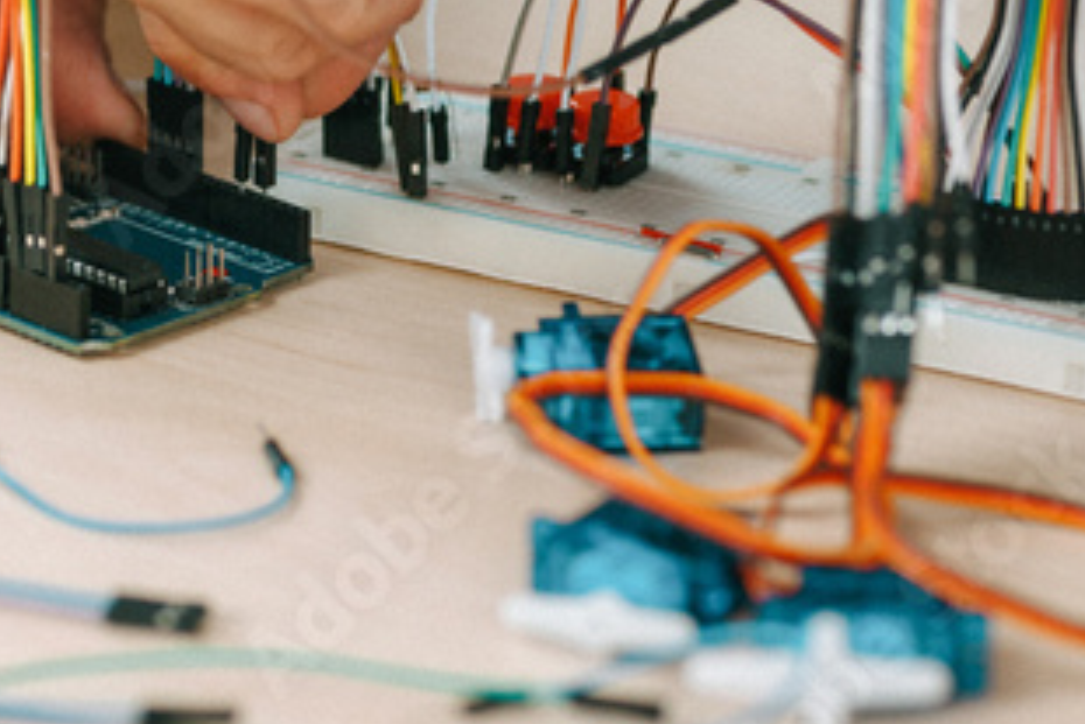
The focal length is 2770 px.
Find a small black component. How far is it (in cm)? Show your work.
Position in the image: (204, 204)
Opposite edges: (68, 173), (309, 239)
Size in pixels = √((309 − 68)² + (239 − 173)²) = 250 px
Actual size ≈ 4.3 cm
Depth = focal length × actual size / size in pixels = 2770 × 4.3 / 250 = 47.6 cm
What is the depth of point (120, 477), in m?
0.396
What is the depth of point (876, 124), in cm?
37.2
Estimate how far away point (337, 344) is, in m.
0.442
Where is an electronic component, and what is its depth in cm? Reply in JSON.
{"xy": [103, 250], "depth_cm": 45.0}
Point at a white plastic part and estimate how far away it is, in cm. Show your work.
Position in the image: (824, 673)
Opposite edges: (684, 666), (953, 683)
Size in pixels = √((953 − 684)² + (683 − 666)²) = 270 px
Actual size ≈ 3.4 cm
Depth = focal length × actual size / size in pixels = 2770 × 3.4 / 270 = 34.9 cm
